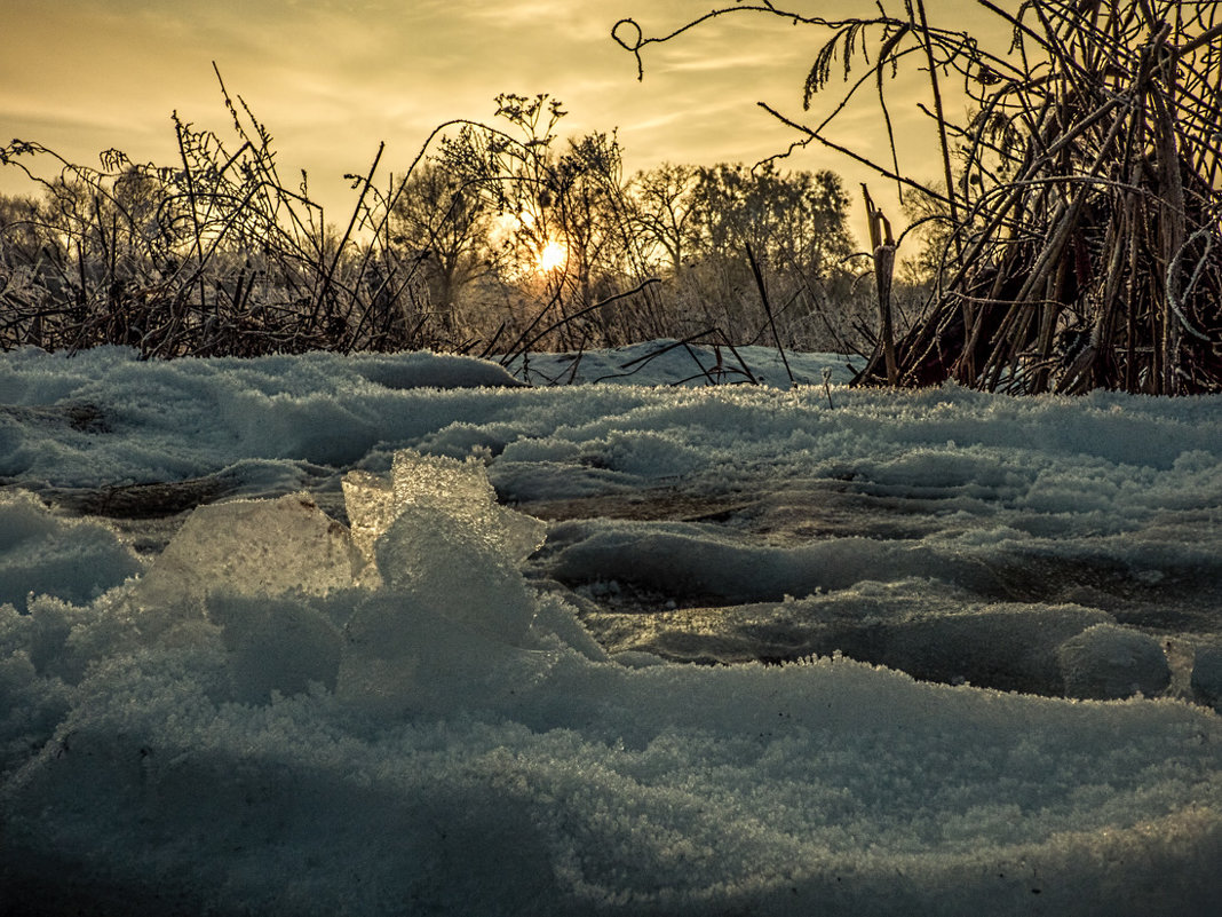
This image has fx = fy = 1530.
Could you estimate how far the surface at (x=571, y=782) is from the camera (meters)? 0.691 meters
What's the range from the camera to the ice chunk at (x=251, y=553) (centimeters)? 85.7 centimeters
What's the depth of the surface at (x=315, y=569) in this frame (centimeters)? 87.3 centimeters
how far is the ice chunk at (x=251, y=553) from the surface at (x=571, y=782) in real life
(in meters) 0.265 meters
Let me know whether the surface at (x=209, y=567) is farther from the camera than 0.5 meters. Yes
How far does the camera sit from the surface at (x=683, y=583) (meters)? 1.026 meters
